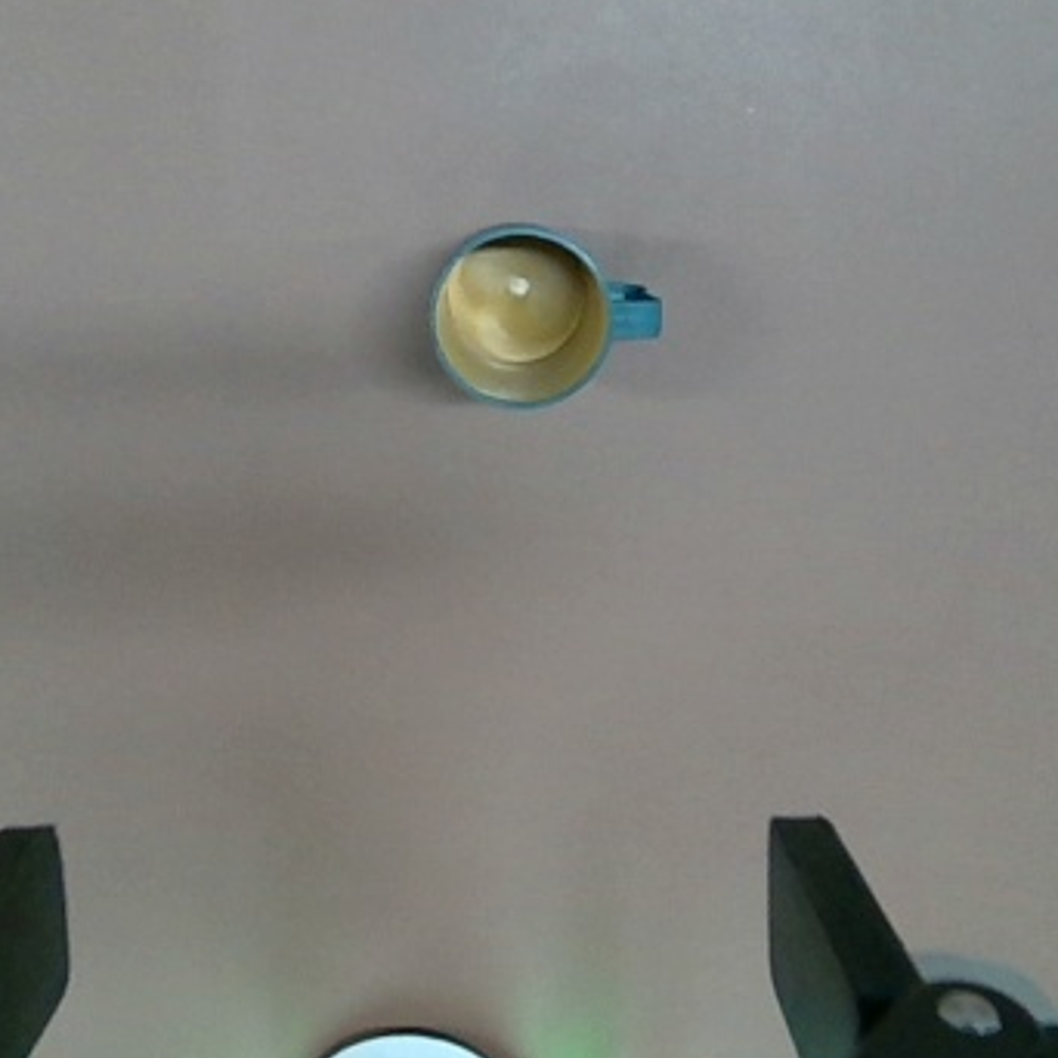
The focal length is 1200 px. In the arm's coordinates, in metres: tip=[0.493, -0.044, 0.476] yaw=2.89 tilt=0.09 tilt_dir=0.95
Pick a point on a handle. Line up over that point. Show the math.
Handle: at (635, 310)
Going straight down, the gripper lands at: (494, 346)
Gap right in the picture ≈ 0.070 m
Gap up in the picture ≈ 0.020 m
Picture right, in the arm's axes = (cos(yaw), sin(yaw)) = (cos(2.89), sin(2.89)) = (-0.969, 0.249)
Picture up, in the arm's axes = (-sin(yaw), cos(yaw)) = (-0.249, -0.969)
Move = gap right × picture right + gap up × picture up = 0.070 × (-0.969, 0.249) + 0.020 × (-0.249, -0.969) = (-0.073, -0.002) m
Goal = tip + move = (0.493, -0.044) + (-0.073, -0.002) = (0.420, -0.046) m
Length of the move = √((-0.073)² + (-0.002)²) = 0.073 m
Lined up already (within 0.02 m)? 0.073 ≥ 0.02, so no
